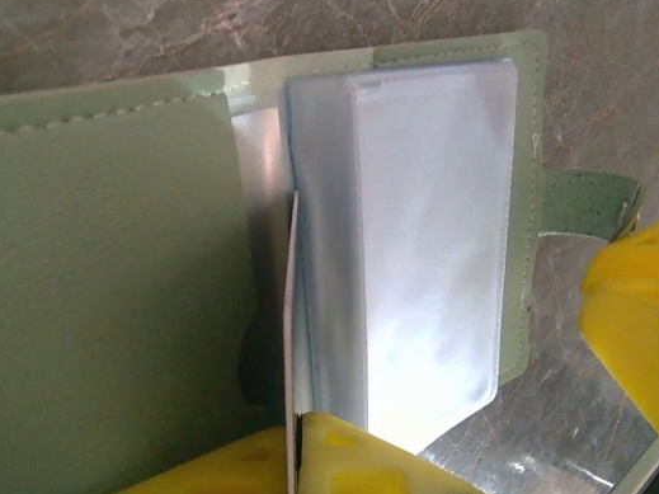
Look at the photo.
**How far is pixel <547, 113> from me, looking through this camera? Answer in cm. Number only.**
16.0

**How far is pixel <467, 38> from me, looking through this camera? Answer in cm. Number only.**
12.8

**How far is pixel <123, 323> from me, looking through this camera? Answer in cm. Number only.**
8.3

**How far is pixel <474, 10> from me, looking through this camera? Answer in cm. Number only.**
12.8

